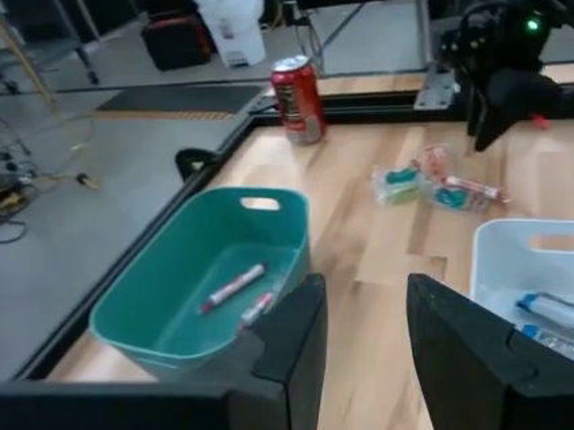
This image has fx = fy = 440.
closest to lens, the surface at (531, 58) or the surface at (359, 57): The surface at (531, 58).
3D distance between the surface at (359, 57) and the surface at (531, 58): 3.00 m.
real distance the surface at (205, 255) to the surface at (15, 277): 2.14 m.
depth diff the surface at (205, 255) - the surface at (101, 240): -1.78 m.
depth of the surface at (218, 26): 3.73 m.
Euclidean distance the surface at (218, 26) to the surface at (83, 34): 2.09 m.
